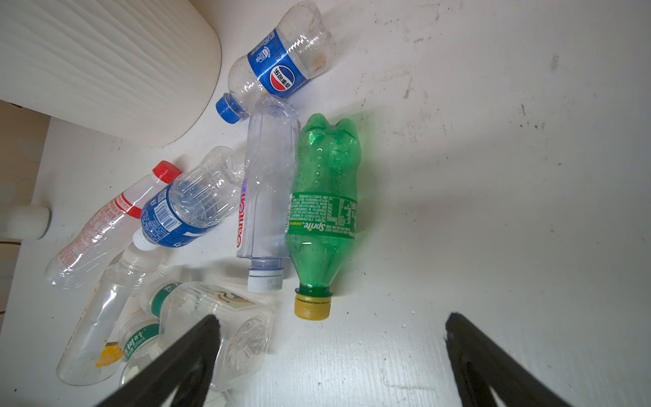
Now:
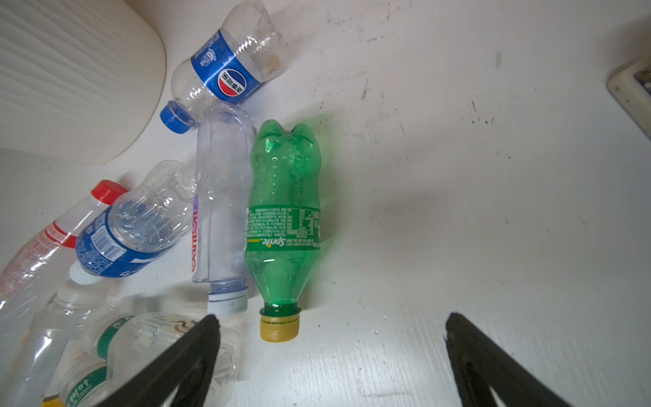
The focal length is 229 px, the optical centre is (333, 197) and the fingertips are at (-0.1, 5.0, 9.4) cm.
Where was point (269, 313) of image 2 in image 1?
[303, 292]
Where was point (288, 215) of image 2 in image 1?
[329, 203]
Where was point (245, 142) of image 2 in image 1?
[290, 134]
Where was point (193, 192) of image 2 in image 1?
[240, 177]
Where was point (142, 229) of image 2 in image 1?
[196, 206]
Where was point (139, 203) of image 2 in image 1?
[196, 182]
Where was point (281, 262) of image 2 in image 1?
[318, 246]
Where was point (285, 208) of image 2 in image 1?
[326, 196]
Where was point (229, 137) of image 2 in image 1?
[275, 129]
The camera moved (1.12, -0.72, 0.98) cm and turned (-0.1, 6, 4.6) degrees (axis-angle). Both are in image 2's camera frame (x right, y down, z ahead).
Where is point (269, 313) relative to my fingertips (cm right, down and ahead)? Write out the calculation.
Same point in image 1: (303, 292)
Lens distortion: small
Corrected for the turn = (303, 292) rotated by (0.1, -6, -4.6) degrees = (286, 296)
Parallax in x = 286 - 269 = 17 px
Pixels from centre = 286 - 333 = -47 px
Depth = (focal length * move right - pixels from centre * move ahead) / parallax = (229 * 1.12 - (-47) * 0.98) / 17 = (256.48 - (-46.06)) / 17 = 302.54 / 17 = 17.8 cm
Right of the camera: about -5.1 cm
Down from the camera: about 8.5 cm
From the fingertips = (right, down, depth) - fingertips = (-5.1, 8.5, 17.8) - (-0.1, 5.0, 9.4) = (-5.0, 3.5, 8.4) cm
Between the fingers? no
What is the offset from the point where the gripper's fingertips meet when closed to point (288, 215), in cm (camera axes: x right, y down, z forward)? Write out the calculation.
Same point in image 1: (329, 203)
Lens distortion: small
Corrected for the turn = (329, 203) rotated by (0.1, -6, -4.6) degrees = (305, 204)
Parallax in x = 305 - 288 = 17 px
Pixels from centre = 305 - 333 = -28 px
Depth = (focal length * move right - pixels from centre * move ahead) / parallax = (229 * 1.12 - (-28) * 0.98) / 17 = (256.48 - (-27.44)) / 17 = 283.92 / 17 = 16.7 cm
Right of the camera = (x - centre x) * depth / focal length = (288 - 333) * 16.7 / 229 = -3.3 cm
Down from the camera = (y - centre y) * depth / focal length = (215 - 197) * 16.7 / 229 = 1.3 cm
From the fingertips = (right, down, depth) - fingertips = (-3.3, 1.3, 16.7) - (-0.1, 5.0, 9.4) = (-3.2, -3.7, 7.3) cm
Between the fingers? no
